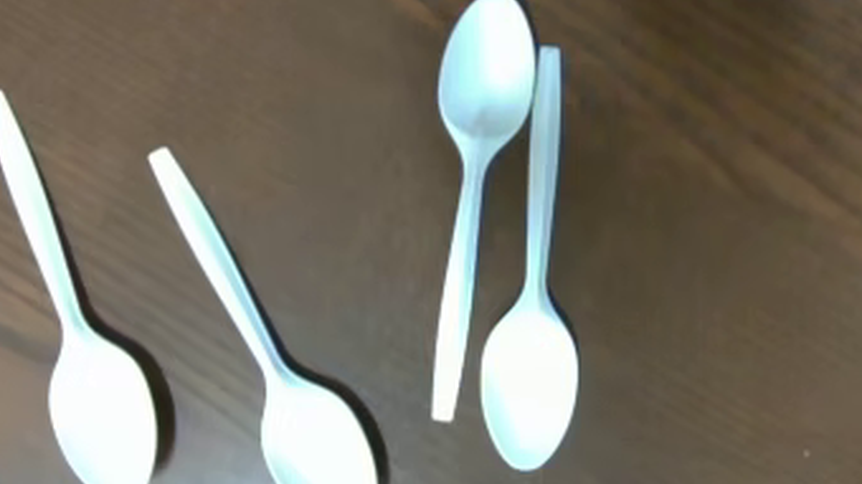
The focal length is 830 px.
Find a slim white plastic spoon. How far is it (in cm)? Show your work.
Position in the image: (528, 353)
Edges: (529, 130), (529, 470)
Span in pixels = 470 − 130 = 340 px
True span ≈ 13.4 cm
Depth = focal length × true span / span in pixels = 830 × 13.4 / 340 = 32.7 cm
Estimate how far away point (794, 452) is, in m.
0.332
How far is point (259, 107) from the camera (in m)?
0.330
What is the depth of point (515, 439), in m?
0.313
